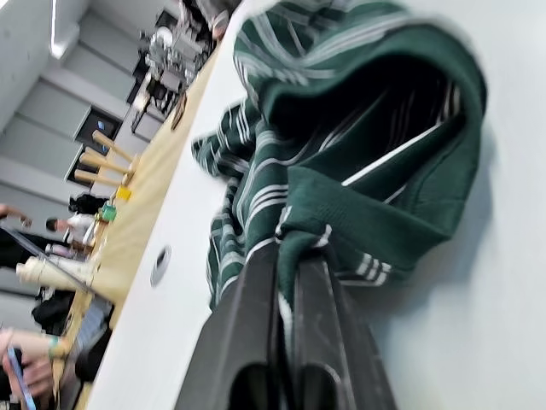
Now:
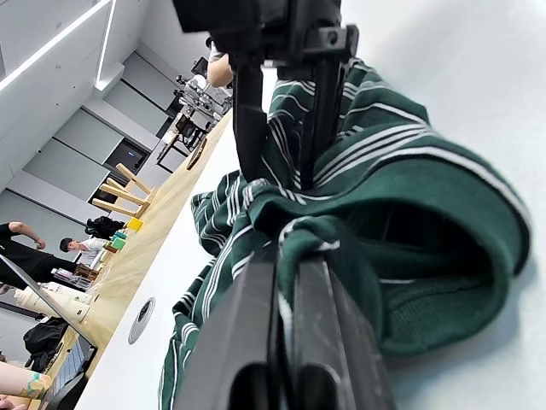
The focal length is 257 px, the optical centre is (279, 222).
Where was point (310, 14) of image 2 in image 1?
out of view
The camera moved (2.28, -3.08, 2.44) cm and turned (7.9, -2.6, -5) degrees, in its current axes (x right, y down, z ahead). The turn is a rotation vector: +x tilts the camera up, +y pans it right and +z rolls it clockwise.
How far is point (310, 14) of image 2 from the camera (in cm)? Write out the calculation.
Match in image 1: out of view, so can't triangulate
Estimated depth: about 14.1 cm
